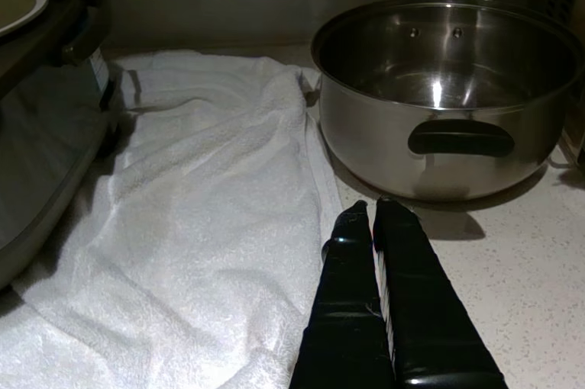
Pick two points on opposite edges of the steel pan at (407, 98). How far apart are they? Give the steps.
Physical size ≈ 21.0 cm
Endpoints: (319, 98), (565, 98)
Apparent size = 565 - 319 = 246 px
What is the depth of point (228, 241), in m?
0.437
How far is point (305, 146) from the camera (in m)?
0.534
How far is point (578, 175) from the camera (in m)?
0.496
